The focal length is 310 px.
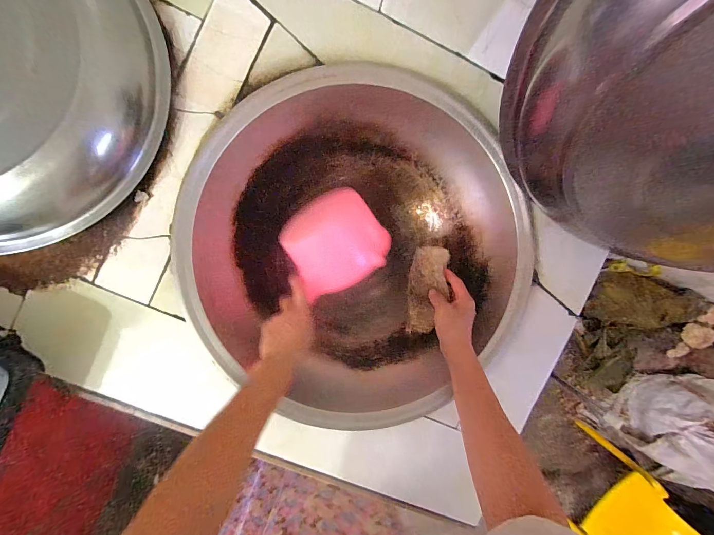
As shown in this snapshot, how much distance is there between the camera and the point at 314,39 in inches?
17.92

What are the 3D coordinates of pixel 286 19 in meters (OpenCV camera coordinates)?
(-0.102, -0.362, 0.453)

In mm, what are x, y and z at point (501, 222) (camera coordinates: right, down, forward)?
(247, -77, 526)

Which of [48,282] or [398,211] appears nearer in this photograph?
[48,282]

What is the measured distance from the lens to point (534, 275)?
51.3 centimetres

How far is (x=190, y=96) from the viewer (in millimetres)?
442

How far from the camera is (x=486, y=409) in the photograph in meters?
0.420

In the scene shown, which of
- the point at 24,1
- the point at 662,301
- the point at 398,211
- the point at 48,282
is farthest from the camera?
the point at 662,301

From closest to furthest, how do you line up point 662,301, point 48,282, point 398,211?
point 48,282
point 398,211
point 662,301

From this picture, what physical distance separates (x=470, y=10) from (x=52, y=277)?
0.676m

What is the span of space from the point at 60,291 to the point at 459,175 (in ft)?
2.122

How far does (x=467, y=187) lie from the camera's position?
0.552 metres

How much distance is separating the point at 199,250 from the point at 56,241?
0.185 meters

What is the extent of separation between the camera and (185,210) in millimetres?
437

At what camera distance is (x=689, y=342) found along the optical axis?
0.972m

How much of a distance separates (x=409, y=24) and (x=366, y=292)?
0.454m

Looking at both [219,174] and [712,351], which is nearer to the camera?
[219,174]

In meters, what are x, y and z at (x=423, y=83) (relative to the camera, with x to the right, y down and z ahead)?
(0.104, -0.285, 0.480)

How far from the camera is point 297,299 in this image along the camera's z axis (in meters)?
0.490

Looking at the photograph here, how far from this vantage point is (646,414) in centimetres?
103.6

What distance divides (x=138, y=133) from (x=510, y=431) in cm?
63.5

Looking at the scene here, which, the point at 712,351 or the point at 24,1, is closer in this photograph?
the point at 24,1

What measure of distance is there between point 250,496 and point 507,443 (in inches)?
24.07
